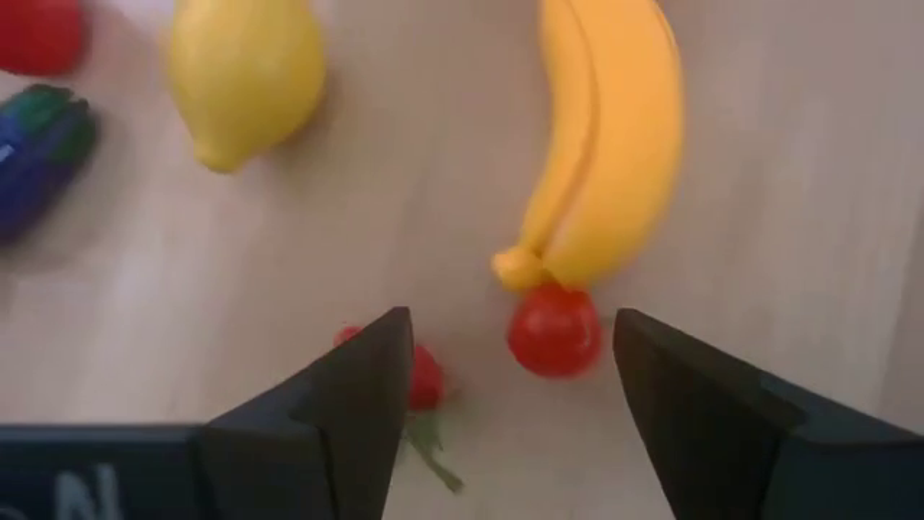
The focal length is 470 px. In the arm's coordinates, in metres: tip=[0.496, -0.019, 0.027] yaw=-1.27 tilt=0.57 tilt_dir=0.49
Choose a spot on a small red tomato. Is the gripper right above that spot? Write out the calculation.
Small red tomato: at (553, 332)
Where the gripper would land: (508, 340)
Error right in the image ≈ 0.012 m
Error up in the image ≈ 0.002 m
Image right, in the arm's axes = (cos(yaw), sin(yaw)) = (cos(-1.27), sin(-1.27)) = (0.296, -0.955)
Image up, in the arm's axes = (-sin(yaw), cos(yaw)) = (0.955, 0.296)
Move = error right · image right + error up · image up = 0.012 · (0.296, -0.955) + 0.002 · (0.955, 0.296) = (0.005, -0.011) m
Goal = tip + move = (0.496, -0.019) + (0.005, -0.011) = (0.501, -0.030) m
Distance to move = √(0.005² + (-0.011)²) = 0.012 m
Lined up (within 0.02 m)? 0.012 < 0.02, so yes
